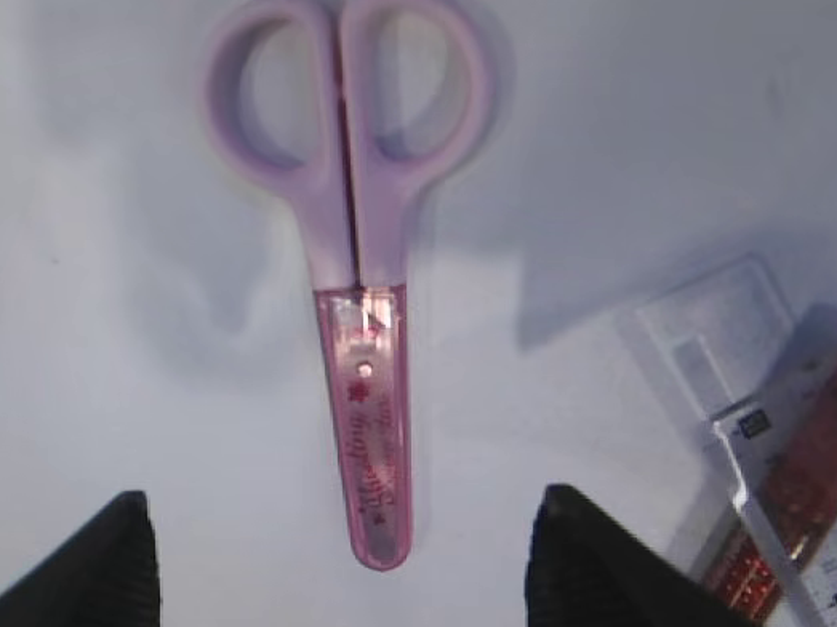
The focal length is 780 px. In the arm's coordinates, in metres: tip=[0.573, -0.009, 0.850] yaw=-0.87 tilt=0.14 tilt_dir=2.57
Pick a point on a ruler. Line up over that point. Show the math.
Ruler: pixel (759, 432)
Going straight down, the gripper lands at: (364, 367)
Gap right in the picture ≈ 0.075 m
Gap up in the picture ≈ -0.004 m
Picture right, in the arm's axes = (cos(yaw), sin(yaw)) = (cos(-0.87), sin(-0.87)) = (0.645, -0.764)
Picture up, in the arm's axes = (-sin(yaw), cos(yaw)) = (0.764, 0.645)
Move = gap right × picture right + gap up × picture up = 0.075 × (0.645, -0.764) + (-0.004) × (0.764, 0.645) = (0.045, -0.060) m
Target = tip + move = (0.573, -0.009) + (0.045, -0.060) = (0.618, -0.069) m
Distance to move = √(0.045² + (-0.060)²) = 0.075 m
Lined up before moving (within 0.02 m)? 0.075 ≥ 0.02, so no
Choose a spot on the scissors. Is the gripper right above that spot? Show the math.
Scissors: pixel (354, 250)
Going straight down, the gripper lands at: (364, 367)
Gap right in the picture ≈ -0.003 m
Gap up in the picture ≈ 0.023 m
Picture right, in the arm's axes = (cos(yaw), sin(yaw)) = (cos(-0.87), sin(-0.87)) = (0.645, -0.764)
Picture up, in the arm's axes = (-sin(yaw), cos(yaw)) = (0.764, 0.645)
Move = gap right × picture right + gap up × picture up = -0.003 × (0.645, -0.764) + 0.023 × (0.764, 0.645) = (0.016, 0.017) m
Target = tip + move = (0.573, -0.009) + (0.016, 0.017) = (0.589, 0.008) m
Distance to move = √(0.016² + 0.017²) = 0.023 m
Lined up (within 0.02 m)? 0.023 ≥ 0.02, so no
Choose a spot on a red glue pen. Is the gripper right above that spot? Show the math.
Red glue pen: pixel (749, 579)
Going straight down, the gripper lands at: (364, 367)
Gap right in the picture ≈ 0.083 m
Gap up in the picture ≈ -0.041 m
Picture right, in the arm's axes = (cos(yaw), sin(yaw)) = (cos(-0.87), sin(-0.87)) = (0.645, -0.764)
Picture up, in the arm's axes = (-sin(yaw), cos(yaw)) = (0.764, 0.645)
Move = gap right × picture right + gap up × picture up = 0.083 × (0.645, -0.764) + (-0.041) × (0.764, 0.645) = (0.022, -0.090) m
Target = tip + move = (0.573, -0.009) + (0.022, -0.090) = (0.595, -0.099) m
Distance to move = √(0.022² + (-0.090)²) = 0.093 m
Lined up (within 0.02 m)? 0.093 ≥ 0.02, so no
